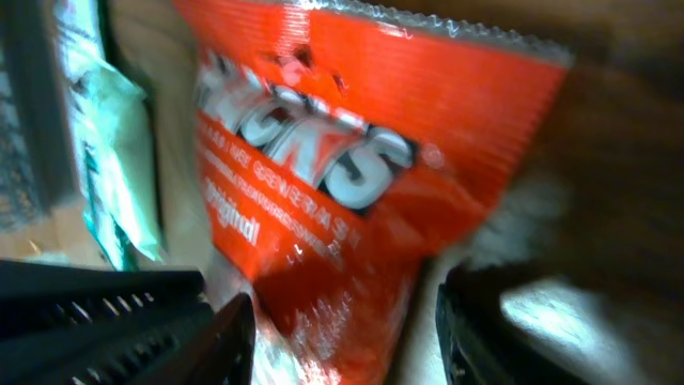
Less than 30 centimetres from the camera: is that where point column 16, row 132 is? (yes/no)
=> no
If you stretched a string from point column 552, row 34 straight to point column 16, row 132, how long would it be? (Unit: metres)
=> Estimated: 0.545 metres.
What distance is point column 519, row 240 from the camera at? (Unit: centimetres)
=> That's 7.8 centimetres.
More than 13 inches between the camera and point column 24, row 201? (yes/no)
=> yes
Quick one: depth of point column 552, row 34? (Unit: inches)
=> It's about 2.6 inches away.
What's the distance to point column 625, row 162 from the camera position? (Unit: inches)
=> Estimated at 2.5 inches.
